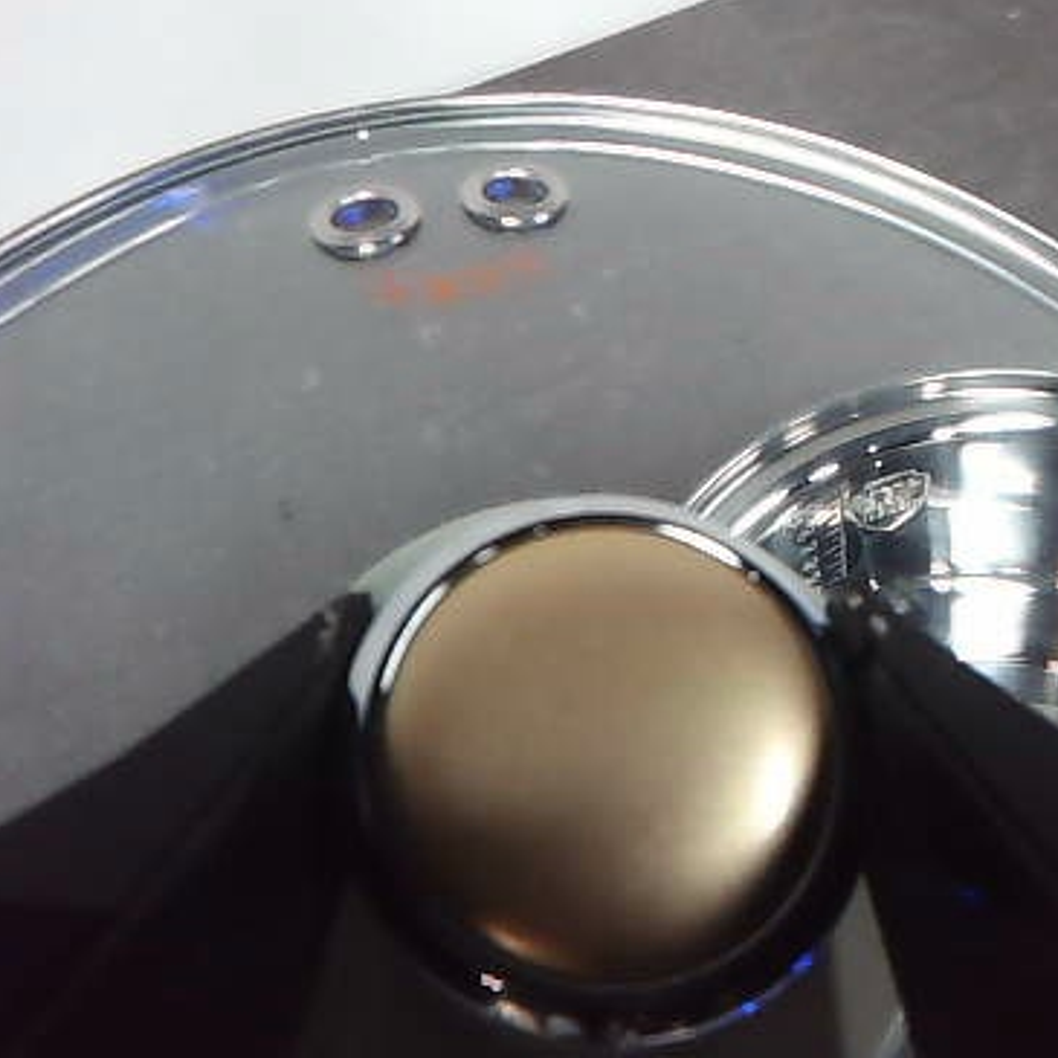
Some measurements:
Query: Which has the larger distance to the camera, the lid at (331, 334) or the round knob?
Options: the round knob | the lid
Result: the lid
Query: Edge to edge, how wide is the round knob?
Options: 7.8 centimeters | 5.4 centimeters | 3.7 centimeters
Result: 3.7 centimeters
